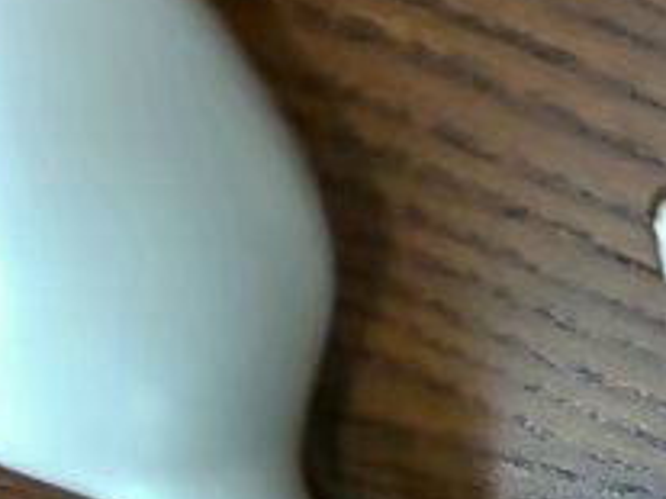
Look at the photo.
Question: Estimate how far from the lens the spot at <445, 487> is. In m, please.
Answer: Approx. 0.093 meters

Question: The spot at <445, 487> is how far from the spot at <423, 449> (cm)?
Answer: Approx. 0.5 centimeters

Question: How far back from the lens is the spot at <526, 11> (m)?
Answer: Approx. 0.073 meters

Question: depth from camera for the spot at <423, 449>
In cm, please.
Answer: Approx. 9.1 centimeters

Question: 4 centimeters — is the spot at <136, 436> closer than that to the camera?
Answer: No

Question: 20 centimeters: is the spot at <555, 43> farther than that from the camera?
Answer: No

